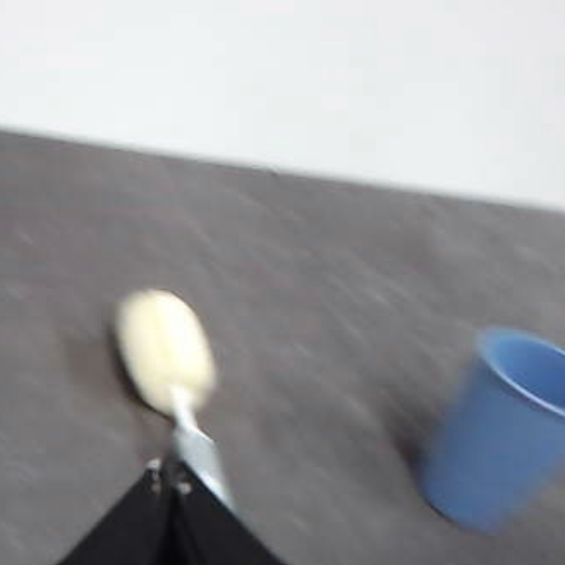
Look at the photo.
Q1. If the hand keeps moving straight where it points, how far until the fingertips are level with the cup, in inches? Use a full sentence.
A1. Only counting the approach direction, the cup is forward of the fingertip plane by 11.3 inches.

Q2. Looking at the image, how far left or right of the fingertips is the cup, in inches? Use a full sentence.
A2. With respect to the gripper tips, the lateral displacement of the cup is 7.8 inches right.

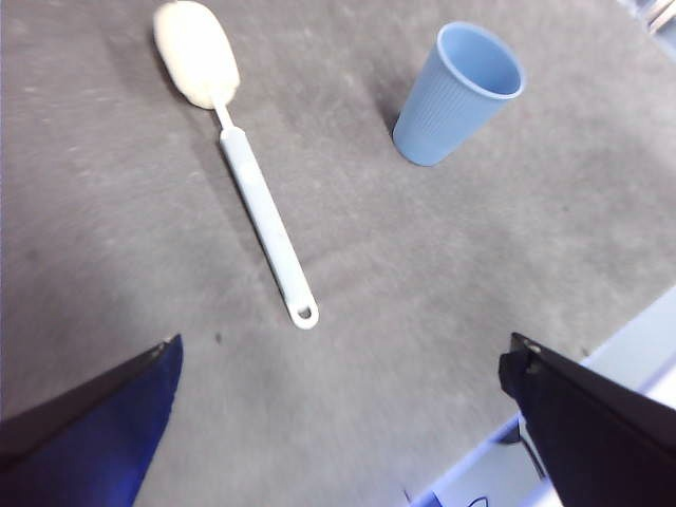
Q3. If the hand keeps moving straight where it points, how far until the fingertips are level with the handle, in inches? Use a full sentence.
A3. Only counting the approach direction, the handle is forward of the fingertip plane by 8.7 inches.

Q4. Looking at the image, how far left or right of the fingertips is the cup, in inches? Use a full sentence.
A4. With respect to the gripper tips, the lateral displacement of the cup is 4.7 inches right.

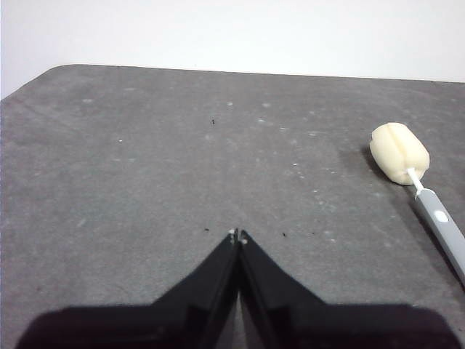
Q5. If the hand keeps moving straight where it points, how far until the fingertips are level with the brush handle, in inches? Use a full sentence.
A5. Only counting the approach direction, the brush handle is forward of the fingertip plane by 6.1 inches.

Q6. Looking at the image, how far left or right of the fingertips is the brush handle, in inches? Use a full sentence.
A6. With respect to the gripper tips, the lateral displacement of the brush handle is 7.4 inches right.

